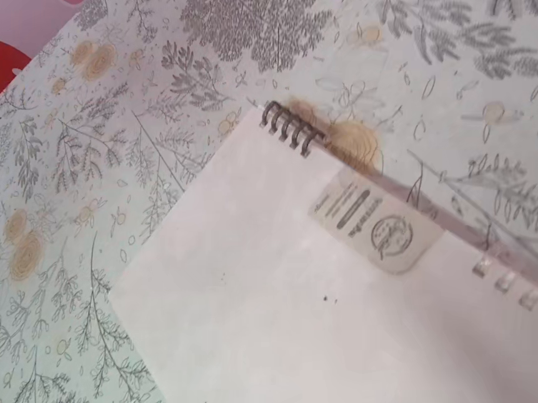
In this gripper camera view, is the label located at [356, 210] too wide to fit between fingers that open to 6 centimeters? (yes/no) -> No
Vertically in the frame, which direction is the label located at [356, 210] from the white notebook located at [318, 361]: down or up? -> Up
State which way the label located at [356, 210] must move sideways for it to be horizontally centred in the photo. -> Left
